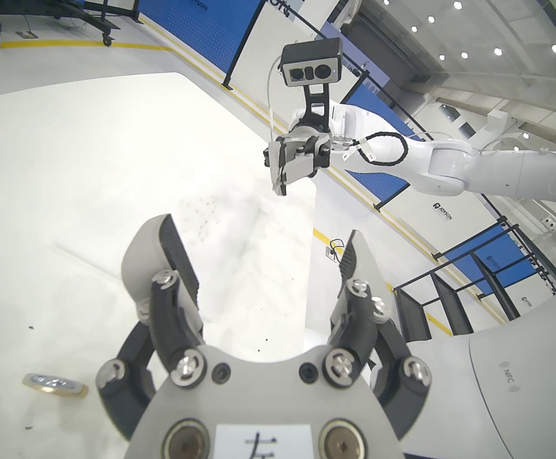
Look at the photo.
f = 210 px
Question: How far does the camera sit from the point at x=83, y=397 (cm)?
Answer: ~16.2 cm

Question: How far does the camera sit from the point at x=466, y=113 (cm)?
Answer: ~396.7 cm

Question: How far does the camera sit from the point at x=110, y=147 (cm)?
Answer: ~32.4 cm

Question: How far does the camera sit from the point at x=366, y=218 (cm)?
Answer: ~292.9 cm

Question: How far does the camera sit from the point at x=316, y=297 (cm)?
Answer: ~149.4 cm

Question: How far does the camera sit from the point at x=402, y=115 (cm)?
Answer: ~290.4 cm

